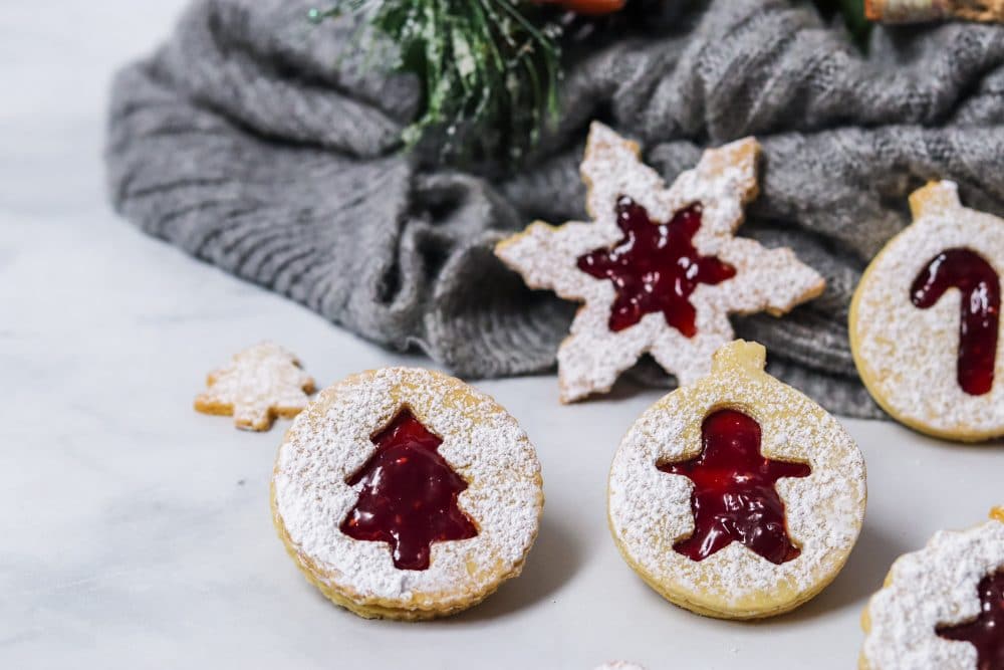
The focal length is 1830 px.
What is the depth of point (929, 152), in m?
0.483
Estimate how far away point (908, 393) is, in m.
0.466
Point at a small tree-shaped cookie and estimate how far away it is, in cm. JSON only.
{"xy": [257, 388], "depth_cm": 48.1}
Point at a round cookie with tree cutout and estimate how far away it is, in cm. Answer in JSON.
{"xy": [406, 494], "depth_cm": 41.3}
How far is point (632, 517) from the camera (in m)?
0.413
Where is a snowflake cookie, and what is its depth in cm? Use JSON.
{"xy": [655, 264], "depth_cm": 49.5}
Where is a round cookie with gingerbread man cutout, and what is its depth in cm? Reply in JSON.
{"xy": [737, 493], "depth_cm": 41.4}
